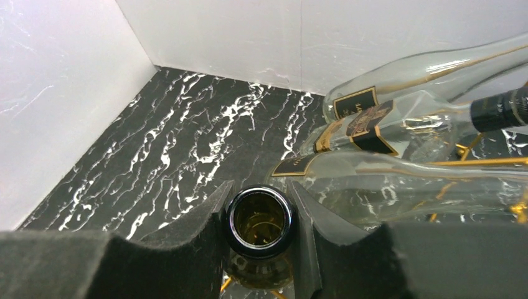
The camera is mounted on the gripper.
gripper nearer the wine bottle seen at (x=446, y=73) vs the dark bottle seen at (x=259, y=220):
The dark bottle
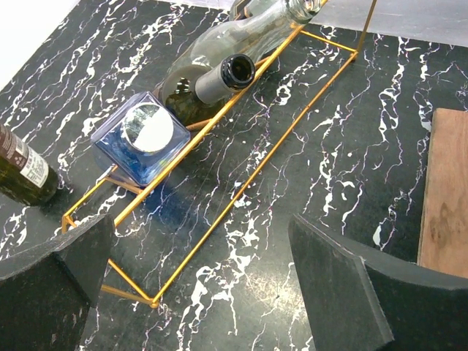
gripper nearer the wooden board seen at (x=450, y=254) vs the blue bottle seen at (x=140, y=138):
The blue bottle
